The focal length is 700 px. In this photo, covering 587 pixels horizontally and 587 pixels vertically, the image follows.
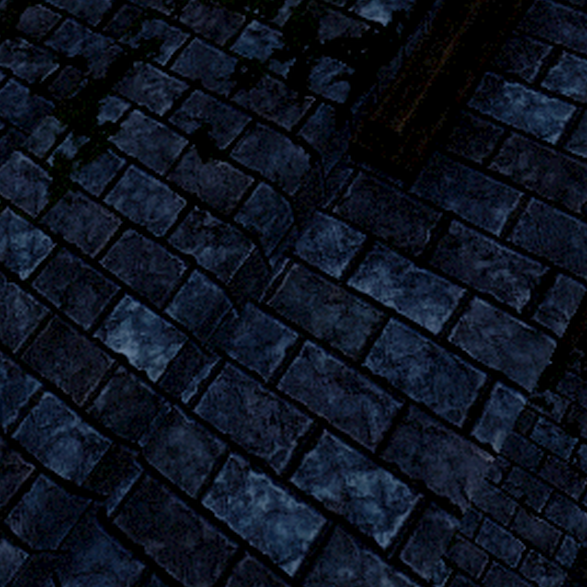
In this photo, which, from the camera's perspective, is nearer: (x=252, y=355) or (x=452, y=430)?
(x=452, y=430)

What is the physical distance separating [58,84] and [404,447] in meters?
2.09

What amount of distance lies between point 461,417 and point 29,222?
152cm

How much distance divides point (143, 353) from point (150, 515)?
1.49 feet

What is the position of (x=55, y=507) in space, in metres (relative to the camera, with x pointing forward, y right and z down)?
(2.08, -0.68, 0.59)

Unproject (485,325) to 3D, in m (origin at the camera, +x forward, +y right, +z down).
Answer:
(2.06, 0.55, 0.08)

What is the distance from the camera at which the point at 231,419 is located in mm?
2064

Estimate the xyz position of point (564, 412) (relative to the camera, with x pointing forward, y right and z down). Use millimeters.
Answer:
(4860, 1782, 756)

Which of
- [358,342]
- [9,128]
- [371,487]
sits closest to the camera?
[371,487]

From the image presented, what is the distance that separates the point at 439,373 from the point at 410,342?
0.11 m

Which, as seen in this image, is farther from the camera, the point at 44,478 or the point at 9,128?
the point at 9,128

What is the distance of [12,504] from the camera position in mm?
2062

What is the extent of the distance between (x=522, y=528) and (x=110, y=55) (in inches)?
150

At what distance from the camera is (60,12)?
3.06 metres

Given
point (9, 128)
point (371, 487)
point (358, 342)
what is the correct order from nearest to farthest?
1. point (371, 487)
2. point (358, 342)
3. point (9, 128)

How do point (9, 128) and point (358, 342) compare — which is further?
point (9, 128)

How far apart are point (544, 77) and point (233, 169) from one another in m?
1.09

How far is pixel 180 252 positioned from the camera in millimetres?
2256

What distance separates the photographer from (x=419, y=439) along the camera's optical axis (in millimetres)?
1983

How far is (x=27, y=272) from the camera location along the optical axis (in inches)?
90.7

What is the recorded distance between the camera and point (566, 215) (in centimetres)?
214

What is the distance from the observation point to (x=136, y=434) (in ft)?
7.43

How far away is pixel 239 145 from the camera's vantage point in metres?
2.36
